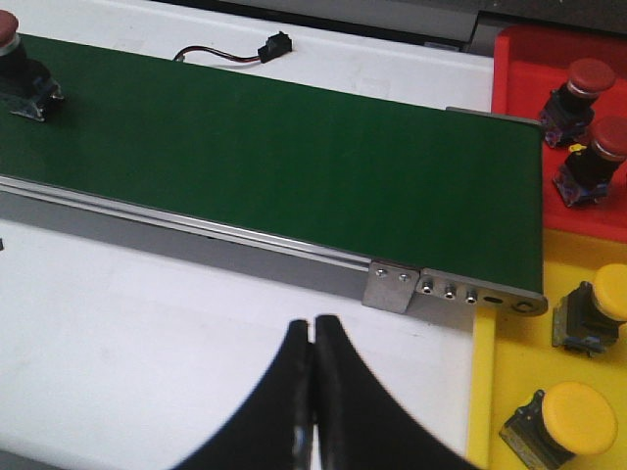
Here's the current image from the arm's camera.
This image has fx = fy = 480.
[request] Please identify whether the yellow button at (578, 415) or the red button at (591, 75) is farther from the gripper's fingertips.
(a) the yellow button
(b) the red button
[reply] b
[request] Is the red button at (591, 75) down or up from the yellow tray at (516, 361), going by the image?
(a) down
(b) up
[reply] b
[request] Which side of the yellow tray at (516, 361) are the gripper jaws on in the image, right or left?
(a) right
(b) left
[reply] b
